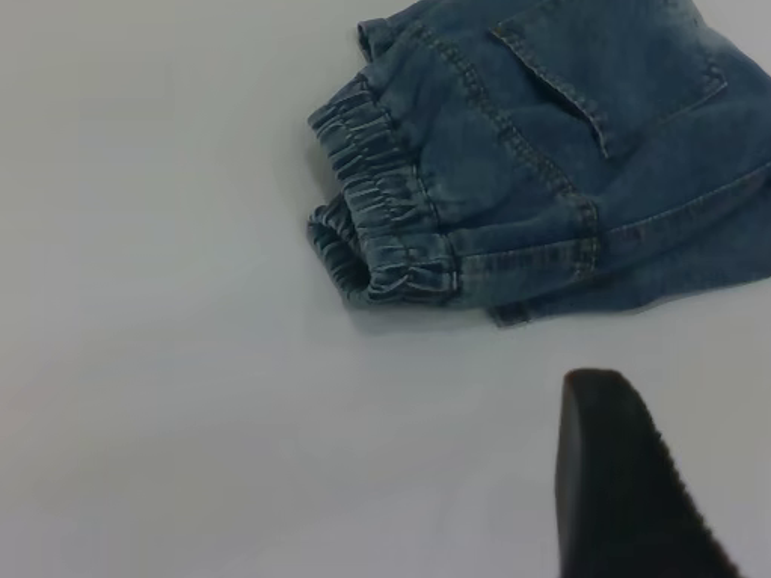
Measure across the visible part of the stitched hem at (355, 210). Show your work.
Real size ≈ 6.8 cm
Edge pixels: (309, 232), (417, 182)
Size in pixels = √((417 − 309)² + (232 − 182)²) = 119 px
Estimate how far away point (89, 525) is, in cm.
41.5
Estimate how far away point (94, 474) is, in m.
0.429
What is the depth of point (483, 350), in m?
0.482
